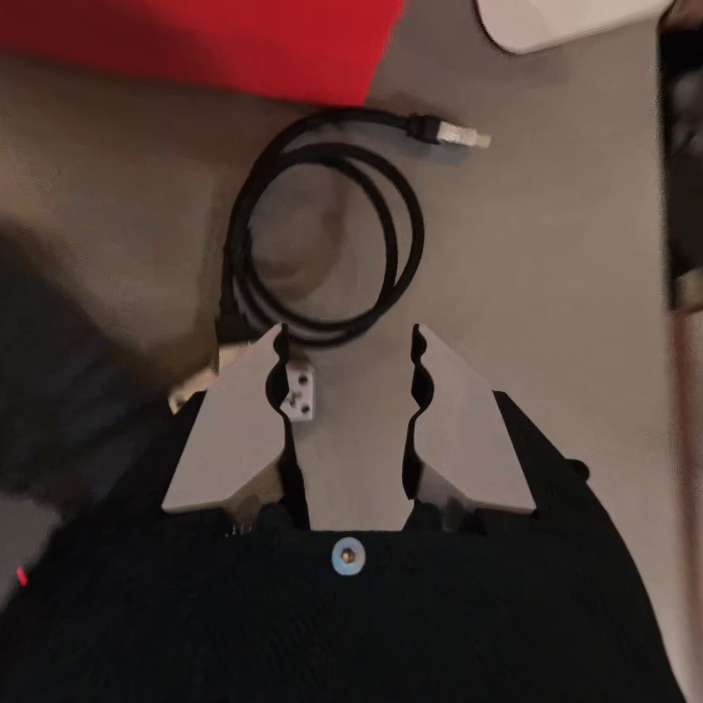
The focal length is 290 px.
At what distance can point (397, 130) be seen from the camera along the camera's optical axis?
0.22 metres

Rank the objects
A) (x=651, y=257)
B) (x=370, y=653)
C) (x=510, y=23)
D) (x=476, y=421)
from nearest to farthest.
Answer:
(x=370, y=653) → (x=476, y=421) → (x=510, y=23) → (x=651, y=257)

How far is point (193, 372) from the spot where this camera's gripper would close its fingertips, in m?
0.14

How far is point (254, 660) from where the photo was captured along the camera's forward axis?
4.0 cm

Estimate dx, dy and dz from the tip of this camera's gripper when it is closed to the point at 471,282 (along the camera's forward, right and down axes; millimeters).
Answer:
(82, 96, -42)

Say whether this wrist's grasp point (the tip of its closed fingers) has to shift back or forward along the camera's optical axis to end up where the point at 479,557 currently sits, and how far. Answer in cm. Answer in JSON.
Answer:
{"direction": "back", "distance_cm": 10.3}

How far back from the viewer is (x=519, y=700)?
3.7 cm

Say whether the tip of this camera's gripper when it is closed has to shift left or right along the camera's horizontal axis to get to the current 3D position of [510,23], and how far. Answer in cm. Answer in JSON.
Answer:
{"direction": "right", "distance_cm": 11.5}

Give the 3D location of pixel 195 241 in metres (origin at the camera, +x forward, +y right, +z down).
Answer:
(0.208, -0.110, -0.077)

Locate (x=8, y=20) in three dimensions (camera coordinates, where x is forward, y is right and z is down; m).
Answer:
(0.154, -0.178, -0.172)

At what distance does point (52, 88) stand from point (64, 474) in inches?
9.37

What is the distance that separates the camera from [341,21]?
138mm

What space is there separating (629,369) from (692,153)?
204 millimetres

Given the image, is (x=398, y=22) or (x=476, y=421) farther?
(x=398, y=22)

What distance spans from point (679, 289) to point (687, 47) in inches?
8.63

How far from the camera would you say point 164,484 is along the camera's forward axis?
2.59 inches

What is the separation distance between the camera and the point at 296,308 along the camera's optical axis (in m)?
0.22

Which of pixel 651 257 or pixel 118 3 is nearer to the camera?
pixel 118 3

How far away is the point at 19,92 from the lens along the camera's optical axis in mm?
185

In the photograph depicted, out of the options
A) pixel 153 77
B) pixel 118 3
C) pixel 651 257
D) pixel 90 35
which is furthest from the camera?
pixel 651 257

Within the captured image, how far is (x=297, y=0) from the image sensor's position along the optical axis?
0.13m

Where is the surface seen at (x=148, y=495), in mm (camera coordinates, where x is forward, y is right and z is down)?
(63, -44, 31)

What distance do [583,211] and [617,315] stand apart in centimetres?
9.3

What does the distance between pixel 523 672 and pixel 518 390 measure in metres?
0.24

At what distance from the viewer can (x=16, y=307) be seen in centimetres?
17.7

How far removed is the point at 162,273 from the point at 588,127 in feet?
1.13

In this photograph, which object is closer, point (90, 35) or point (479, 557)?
point (479, 557)
